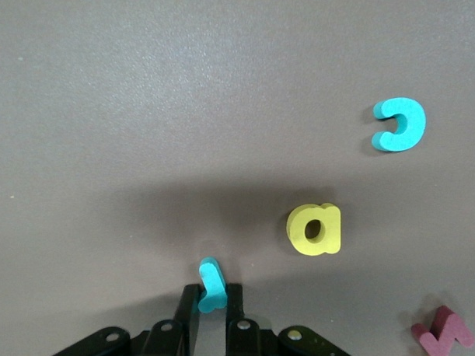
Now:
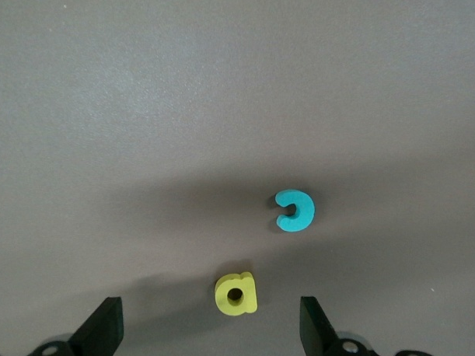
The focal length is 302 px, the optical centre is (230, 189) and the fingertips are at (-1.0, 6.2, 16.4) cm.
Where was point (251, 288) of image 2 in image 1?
[335, 221]
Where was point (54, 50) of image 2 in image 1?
out of view
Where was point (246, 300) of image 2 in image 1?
[327, 236]
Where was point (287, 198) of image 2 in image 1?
[392, 107]
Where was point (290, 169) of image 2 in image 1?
[395, 71]
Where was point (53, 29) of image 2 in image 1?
out of view
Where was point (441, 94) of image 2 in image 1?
out of view
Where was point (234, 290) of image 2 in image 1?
[313, 223]
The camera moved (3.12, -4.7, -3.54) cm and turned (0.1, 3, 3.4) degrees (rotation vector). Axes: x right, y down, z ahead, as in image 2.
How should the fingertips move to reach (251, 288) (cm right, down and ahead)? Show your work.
Match in image 1: (335, 221)
Lens distortion: small
With the camera's turn undone = (335, 221) rotated by (-0.1, -3, -3.4) degrees = (319, 215)
Disparity in y = 215 - 288 = -73 px
Pixels from centre = 215 - 189 = 26 px
Depth = (focal length * move down - pixels from centre * move ahead) / disparity = (302 * (-4.7) - 26 * (-3.54)) / (-73) = (-1419.4 - (-92.04)) / (-73) = -1327.36 / (-73) = 18.2 cm
Right of the camera = (x - centre x) * depth / focal length = (251 - 230) * 18.2 / 302 = 1.3 cm
Down from the camera = (y - centre y) * depth / focal length = (288 - 189) * 18.2 / 302 = 6.0 cm
From the fingertips = (right, down, depth) - fingertips = (1.3, 6.0, 18.2) - (-1.0, 6.2, 16.4) = (2.3, -0.2, 1.8) cm
Would the fingertips close on that exact spot? no
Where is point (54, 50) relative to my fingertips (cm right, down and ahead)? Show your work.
Match in image 1: out of view, so can't triangulate
Depth: about 15.9 cm
Right of the camera: about -9.4 cm
Down from the camera: about -7.4 cm
From the fingertips = (right, down, depth) - fingertips = (-9.4, -7.4, 15.9) - (-1.0, 6.2, 16.4) = (-8.4, -13.6, -0.5) cm
Would the fingertips close on that exact spot? no
